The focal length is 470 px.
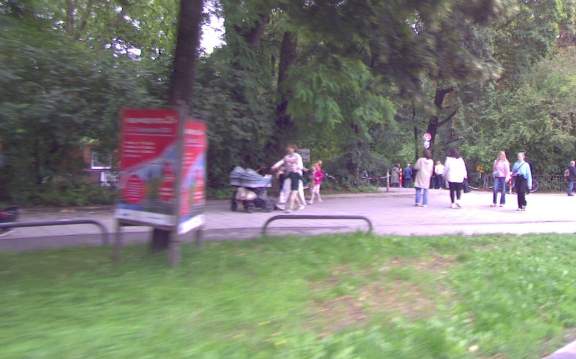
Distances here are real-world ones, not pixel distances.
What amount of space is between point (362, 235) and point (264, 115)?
6.56m

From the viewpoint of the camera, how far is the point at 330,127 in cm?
1377

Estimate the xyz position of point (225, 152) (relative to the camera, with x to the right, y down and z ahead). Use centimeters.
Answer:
(-169, -72, 1329)

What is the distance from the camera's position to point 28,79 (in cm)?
1148

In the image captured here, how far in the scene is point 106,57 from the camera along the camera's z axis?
12.5 metres

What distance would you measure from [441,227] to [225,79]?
670 cm

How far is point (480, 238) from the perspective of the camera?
7.49m

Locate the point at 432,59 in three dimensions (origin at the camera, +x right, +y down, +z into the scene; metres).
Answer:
(1.67, -1.32, 5.27)

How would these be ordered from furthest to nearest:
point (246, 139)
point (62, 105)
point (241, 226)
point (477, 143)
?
1. point (477, 143)
2. point (246, 139)
3. point (62, 105)
4. point (241, 226)

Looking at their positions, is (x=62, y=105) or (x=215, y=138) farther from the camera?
(x=215, y=138)

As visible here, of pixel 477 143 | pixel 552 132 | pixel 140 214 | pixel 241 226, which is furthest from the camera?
pixel 477 143

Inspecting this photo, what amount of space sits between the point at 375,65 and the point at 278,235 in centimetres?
285

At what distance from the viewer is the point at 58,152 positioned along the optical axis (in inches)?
443

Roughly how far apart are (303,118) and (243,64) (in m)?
2.75

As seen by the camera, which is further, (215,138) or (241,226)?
(215,138)

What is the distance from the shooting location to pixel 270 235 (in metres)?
7.02

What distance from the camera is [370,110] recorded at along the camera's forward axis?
12.7m

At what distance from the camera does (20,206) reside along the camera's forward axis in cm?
1047

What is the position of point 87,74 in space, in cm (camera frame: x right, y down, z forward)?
(-481, -244, 1174)

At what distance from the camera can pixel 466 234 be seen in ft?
26.1

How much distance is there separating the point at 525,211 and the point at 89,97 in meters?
11.8

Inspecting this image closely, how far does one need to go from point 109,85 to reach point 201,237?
21.2 feet
